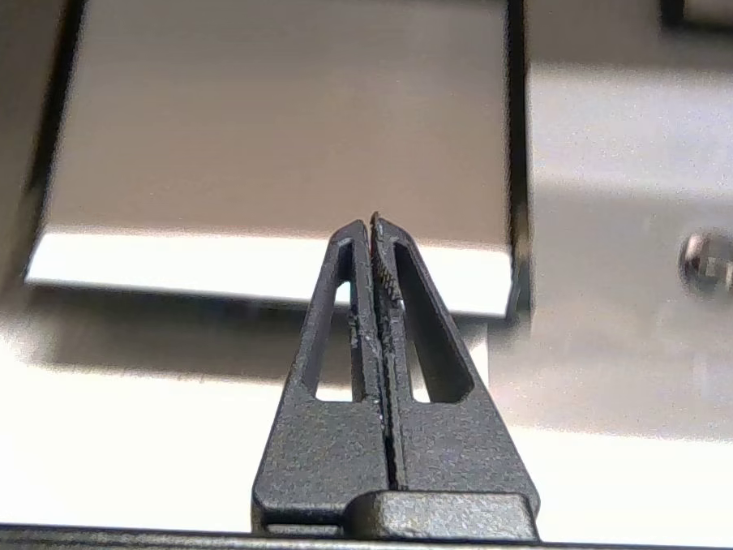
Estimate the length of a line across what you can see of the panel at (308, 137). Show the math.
Physical span: about 20.2 cm
Opposite edges: (64, 131), (508, 142)
Apparent span = sqrt((508 - 64)^2 + (142 - 131)^2) = 444 px
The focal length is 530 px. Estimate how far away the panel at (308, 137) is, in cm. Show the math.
Depth = focal length * physical span / apparent span = 530 * 20.2 / 444 = 24.1 cm
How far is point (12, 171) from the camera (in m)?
0.302
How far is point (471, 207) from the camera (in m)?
0.231
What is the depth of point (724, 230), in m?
0.456
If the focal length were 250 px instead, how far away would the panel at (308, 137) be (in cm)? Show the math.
Depth = focal length * physical span / apparent span = 250 * 20.2 / 444 = 11.4 cm
